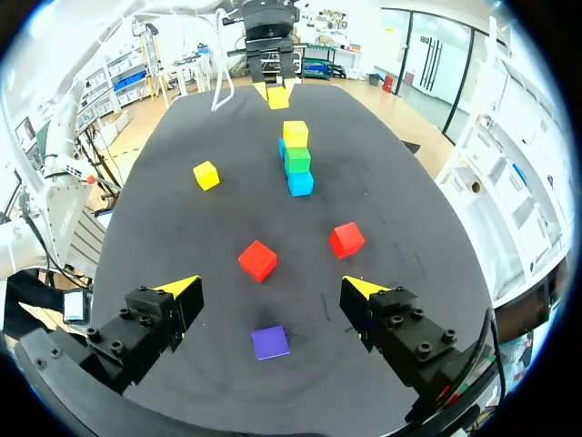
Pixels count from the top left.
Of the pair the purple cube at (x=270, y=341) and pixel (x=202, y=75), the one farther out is pixel (x=202, y=75).
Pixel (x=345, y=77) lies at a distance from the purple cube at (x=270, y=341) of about 486 cm.
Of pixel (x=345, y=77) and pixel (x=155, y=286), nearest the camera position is pixel (x=155, y=286).
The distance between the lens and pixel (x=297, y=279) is 22 cm.
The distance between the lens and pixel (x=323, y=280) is 21 cm.
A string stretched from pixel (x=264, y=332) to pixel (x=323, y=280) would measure 10 cm.
